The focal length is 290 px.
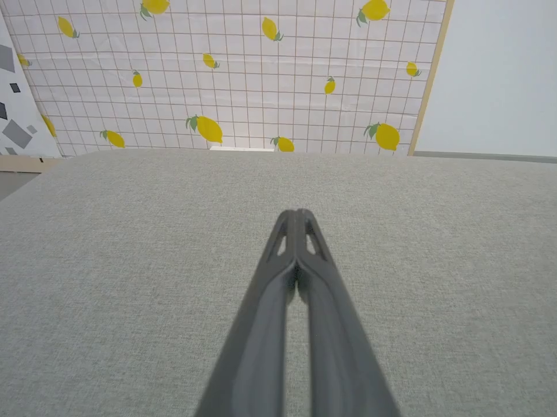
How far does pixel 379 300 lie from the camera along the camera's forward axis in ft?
0.69

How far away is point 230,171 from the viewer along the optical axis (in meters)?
0.38

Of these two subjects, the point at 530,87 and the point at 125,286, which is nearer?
the point at 125,286

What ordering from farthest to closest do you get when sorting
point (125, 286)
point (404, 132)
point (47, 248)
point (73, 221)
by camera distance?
point (404, 132) → point (73, 221) → point (47, 248) → point (125, 286)

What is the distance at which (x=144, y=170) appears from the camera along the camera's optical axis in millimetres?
385

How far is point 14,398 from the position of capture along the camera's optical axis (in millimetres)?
166

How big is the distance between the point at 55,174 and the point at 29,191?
49 mm

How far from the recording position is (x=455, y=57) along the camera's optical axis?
0.89 m

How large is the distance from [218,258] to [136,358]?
93mm

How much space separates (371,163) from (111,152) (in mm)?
407

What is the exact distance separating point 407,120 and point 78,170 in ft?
2.88

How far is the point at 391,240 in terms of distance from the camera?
26.1cm

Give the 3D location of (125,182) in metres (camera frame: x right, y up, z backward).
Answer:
(-0.194, 0.034, -0.359)

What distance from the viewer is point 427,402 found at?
0.16 meters

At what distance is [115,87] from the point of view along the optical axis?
86.9cm

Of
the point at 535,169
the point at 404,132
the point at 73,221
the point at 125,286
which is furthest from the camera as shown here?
the point at 404,132

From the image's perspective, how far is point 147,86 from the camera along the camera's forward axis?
86.1 cm

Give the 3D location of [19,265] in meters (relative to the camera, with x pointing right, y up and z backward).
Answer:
(-0.230, -0.051, -0.248)

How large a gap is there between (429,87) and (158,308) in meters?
0.93

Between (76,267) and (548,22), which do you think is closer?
(76,267)

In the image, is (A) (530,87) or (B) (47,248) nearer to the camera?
(B) (47,248)

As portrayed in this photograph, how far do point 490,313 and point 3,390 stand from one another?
0.33m

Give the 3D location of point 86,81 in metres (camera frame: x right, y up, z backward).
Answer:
(-0.598, 0.396, -0.861)
